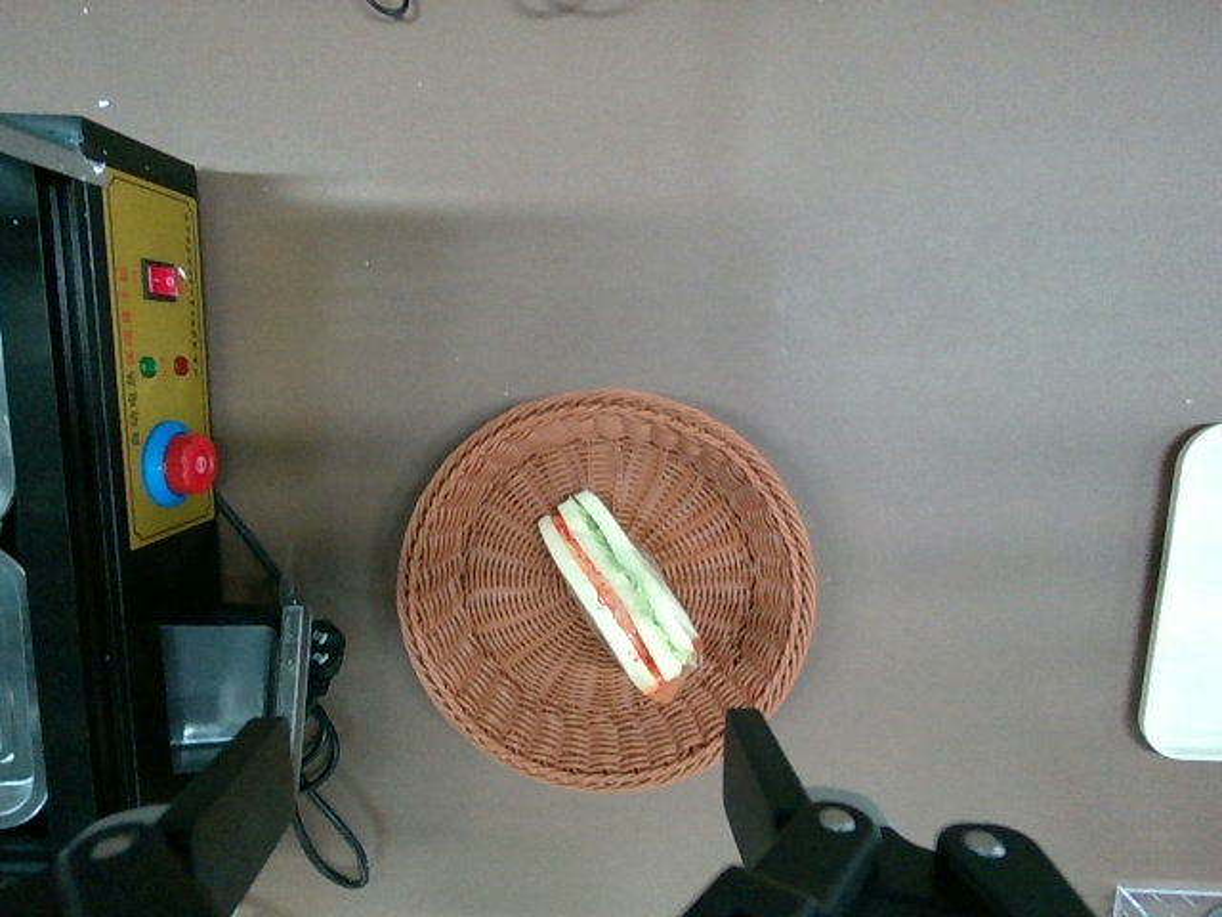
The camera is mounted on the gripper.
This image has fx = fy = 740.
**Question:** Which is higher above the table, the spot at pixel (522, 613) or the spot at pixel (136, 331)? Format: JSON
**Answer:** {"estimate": "spot at pixel (136, 331)"}

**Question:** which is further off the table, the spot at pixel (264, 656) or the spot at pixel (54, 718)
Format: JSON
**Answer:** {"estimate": "spot at pixel (54, 718)"}

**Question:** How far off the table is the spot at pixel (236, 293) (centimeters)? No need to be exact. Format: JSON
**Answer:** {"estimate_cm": 0}

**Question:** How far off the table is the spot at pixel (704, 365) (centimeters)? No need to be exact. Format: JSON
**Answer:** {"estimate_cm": 0}

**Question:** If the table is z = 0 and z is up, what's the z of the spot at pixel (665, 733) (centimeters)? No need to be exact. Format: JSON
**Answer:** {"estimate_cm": 3}

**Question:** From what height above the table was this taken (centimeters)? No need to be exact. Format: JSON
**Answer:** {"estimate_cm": 55}

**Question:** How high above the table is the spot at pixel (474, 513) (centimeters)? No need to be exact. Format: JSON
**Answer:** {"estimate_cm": 2}

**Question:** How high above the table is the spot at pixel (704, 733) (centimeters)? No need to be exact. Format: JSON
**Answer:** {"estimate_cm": 4}

